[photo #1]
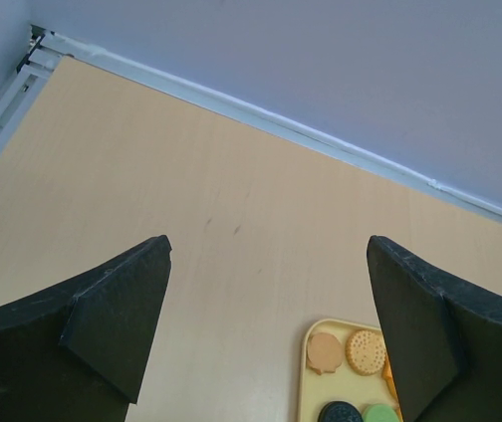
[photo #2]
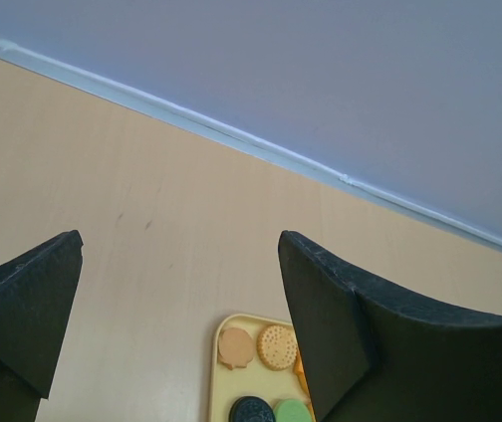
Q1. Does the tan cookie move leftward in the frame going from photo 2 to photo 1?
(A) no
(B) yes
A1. A

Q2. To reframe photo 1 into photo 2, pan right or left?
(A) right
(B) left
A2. A

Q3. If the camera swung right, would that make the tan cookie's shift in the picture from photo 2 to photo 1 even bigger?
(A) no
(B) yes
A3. A

